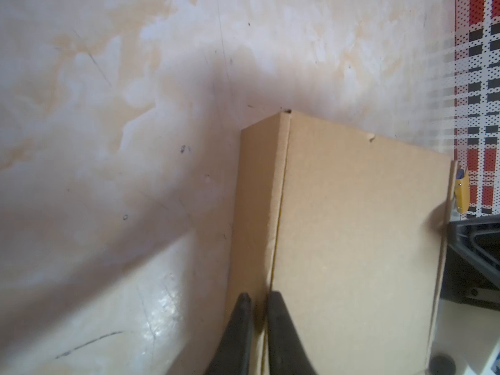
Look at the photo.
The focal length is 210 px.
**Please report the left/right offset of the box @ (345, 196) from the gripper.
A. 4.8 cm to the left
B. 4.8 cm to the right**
B

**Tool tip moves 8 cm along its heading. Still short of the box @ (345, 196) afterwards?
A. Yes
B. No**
B

